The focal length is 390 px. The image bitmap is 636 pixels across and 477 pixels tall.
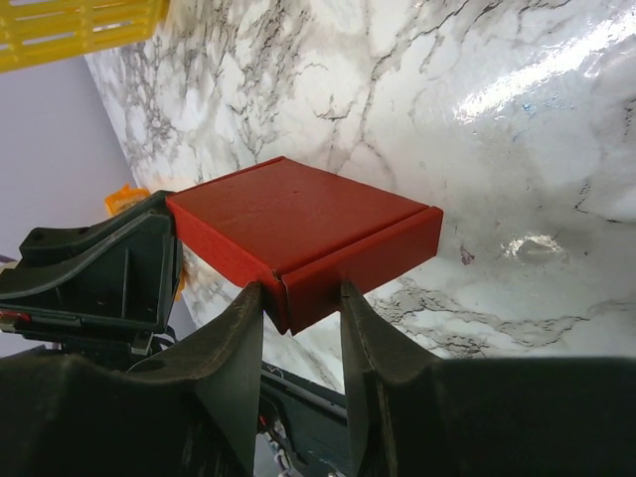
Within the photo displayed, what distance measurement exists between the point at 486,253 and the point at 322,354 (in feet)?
0.650

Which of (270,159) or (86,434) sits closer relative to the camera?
(86,434)

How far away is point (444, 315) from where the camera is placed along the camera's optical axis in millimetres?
188

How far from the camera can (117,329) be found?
0.255 m

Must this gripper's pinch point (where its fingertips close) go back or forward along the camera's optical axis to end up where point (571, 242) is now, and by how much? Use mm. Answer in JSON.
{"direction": "back", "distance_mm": 21}

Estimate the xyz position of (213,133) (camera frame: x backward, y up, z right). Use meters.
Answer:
(-0.344, 0.094, -0.095)

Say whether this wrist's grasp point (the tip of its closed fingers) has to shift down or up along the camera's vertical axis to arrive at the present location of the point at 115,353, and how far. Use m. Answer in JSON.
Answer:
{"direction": "down", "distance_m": 0.057}

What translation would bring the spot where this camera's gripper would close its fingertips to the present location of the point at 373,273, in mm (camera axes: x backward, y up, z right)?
(-6, 6, 27)

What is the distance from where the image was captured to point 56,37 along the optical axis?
29.1 centimetres

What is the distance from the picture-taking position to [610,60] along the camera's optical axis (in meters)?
0.103

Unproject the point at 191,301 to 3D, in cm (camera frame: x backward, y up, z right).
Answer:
(-69.9, -11.0, -23.2)

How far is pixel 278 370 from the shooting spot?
43.2cm

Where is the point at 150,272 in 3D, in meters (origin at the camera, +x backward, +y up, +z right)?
(-0.236, -0.020, -0.103)

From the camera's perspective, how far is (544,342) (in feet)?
0.489

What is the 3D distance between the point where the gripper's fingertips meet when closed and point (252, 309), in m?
0.037

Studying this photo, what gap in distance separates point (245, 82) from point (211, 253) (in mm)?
141

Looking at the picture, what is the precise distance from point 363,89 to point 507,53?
0.070 meters

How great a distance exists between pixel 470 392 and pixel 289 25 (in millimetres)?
217

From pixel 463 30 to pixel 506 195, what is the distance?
0.193 feet

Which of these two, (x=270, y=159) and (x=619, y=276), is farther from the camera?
(x=270, y=159)

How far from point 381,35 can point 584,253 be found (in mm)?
113

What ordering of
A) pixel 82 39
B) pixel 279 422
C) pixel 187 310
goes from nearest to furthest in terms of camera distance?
pixel 82 39
pixel 279 422
pixel 187 310

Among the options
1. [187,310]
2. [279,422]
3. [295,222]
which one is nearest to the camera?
[295,222]

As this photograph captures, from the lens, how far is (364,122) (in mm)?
187

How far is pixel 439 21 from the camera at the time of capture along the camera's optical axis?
5.42 inches

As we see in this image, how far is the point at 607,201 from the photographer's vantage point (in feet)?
0.377

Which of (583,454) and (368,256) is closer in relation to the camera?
(583,454)
